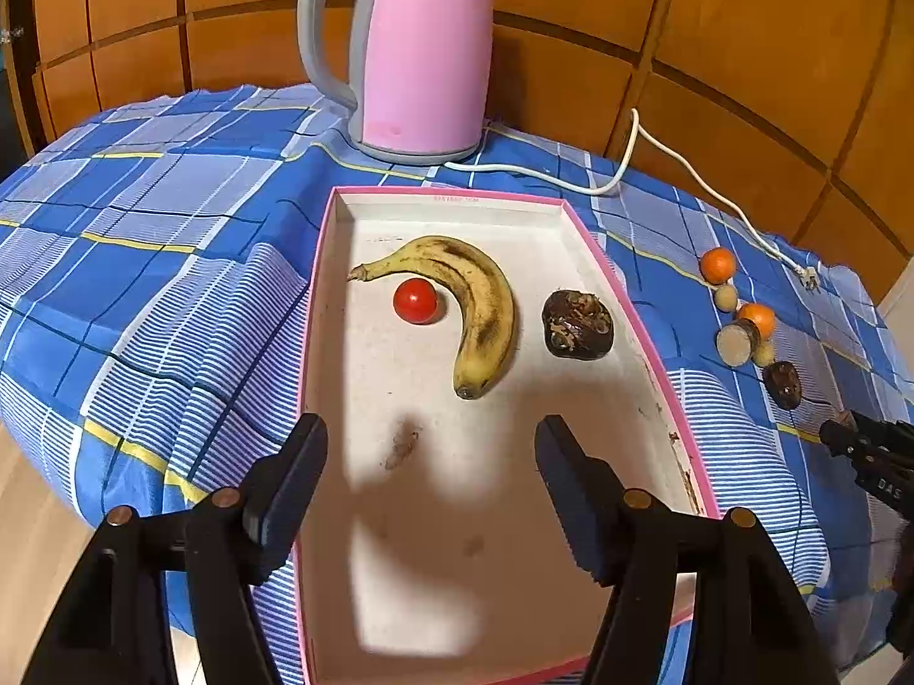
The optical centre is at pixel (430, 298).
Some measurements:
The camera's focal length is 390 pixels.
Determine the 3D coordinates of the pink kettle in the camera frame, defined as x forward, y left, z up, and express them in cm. (28.0, 0.7, 23.5)
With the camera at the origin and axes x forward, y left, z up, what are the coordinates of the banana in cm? (21.1, -2.6, 0.5)
